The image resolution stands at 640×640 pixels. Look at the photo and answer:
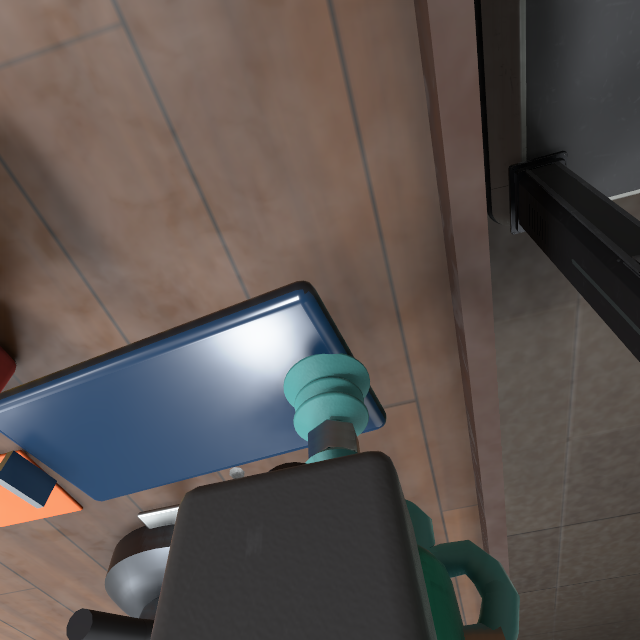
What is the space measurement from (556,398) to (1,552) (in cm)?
158.7

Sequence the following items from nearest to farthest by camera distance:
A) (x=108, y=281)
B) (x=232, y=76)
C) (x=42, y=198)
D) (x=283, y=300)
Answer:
(x=283, y=300), (x=232, y=76), (x=42, y=198), (x=108, y=281)

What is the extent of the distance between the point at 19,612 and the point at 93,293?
55.2cm

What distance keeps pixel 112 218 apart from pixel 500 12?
2.395ft

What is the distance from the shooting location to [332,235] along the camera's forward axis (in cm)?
30.6

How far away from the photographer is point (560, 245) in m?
0.733

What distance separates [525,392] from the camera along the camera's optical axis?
157.7cm

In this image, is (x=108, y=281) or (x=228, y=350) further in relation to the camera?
(x=108, y=281)

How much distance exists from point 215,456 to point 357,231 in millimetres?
189

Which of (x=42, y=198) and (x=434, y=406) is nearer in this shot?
(x=42, y=198)

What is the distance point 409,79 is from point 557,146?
0.709m

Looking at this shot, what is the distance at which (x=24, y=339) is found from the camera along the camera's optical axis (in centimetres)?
34.5

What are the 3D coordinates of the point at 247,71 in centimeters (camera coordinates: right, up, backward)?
(-3.8, 13.0, -24.6)

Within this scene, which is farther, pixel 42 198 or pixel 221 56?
pixel 42 198

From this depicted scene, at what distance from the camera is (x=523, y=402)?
1607mm

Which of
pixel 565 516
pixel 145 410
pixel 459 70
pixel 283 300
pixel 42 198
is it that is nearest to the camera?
pixel 283 300

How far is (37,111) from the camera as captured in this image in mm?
253

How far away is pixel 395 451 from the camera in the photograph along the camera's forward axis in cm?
44.6

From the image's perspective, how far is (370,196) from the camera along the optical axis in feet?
0.954

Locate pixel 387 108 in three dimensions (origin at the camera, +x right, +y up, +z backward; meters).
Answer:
(0.037, 0.117, -0.260)

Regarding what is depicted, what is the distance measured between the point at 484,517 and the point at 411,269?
299 millimetres

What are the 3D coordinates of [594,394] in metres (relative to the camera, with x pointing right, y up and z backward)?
(0.937, -0.254, -1.599)

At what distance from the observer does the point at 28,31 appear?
23.1 centimetres
